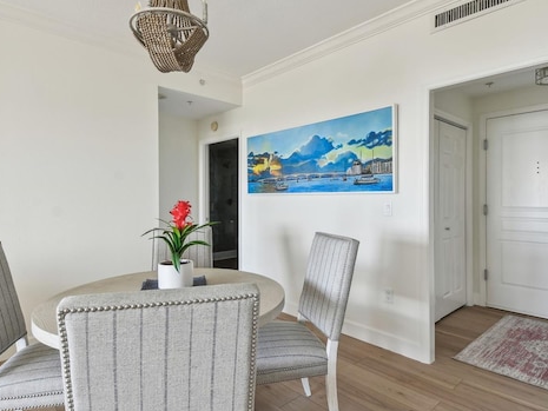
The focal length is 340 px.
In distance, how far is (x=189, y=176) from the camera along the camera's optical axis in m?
4.50

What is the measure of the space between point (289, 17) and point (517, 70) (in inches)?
62.6

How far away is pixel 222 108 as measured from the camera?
13.3 feet

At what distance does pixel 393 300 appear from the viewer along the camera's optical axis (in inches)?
109

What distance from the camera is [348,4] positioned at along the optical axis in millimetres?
2436

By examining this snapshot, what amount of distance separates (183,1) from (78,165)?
1.88 m

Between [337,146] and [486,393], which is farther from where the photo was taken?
[337,146]

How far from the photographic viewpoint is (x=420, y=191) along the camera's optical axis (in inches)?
100

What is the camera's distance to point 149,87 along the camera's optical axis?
10.2 ft

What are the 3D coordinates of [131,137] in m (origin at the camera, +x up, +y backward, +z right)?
(0.64, -3.02, -1.32)

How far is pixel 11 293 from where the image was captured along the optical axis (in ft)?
5.37

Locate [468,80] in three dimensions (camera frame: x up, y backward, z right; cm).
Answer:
(84, -230, 130)

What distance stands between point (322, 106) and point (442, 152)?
1.24 m

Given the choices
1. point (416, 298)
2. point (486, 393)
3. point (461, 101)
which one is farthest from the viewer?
point (461, 101)

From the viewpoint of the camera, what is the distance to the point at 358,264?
9.72 feet

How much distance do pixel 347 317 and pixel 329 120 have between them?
5.85ft

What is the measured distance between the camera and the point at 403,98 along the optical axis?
2.62 metres

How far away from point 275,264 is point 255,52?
2191 millimetres

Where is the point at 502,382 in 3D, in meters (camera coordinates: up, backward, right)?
(-1.13, -2.30, 1.47)

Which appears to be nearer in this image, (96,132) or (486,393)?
(486,393)

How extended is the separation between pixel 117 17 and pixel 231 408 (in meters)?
2.77

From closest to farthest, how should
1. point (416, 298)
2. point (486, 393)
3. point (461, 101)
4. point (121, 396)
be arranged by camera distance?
point (121, 396) → point (486, 393) → point (416, 298) → point (461, 101)

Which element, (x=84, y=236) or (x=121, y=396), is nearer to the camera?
(x=121, y=396)
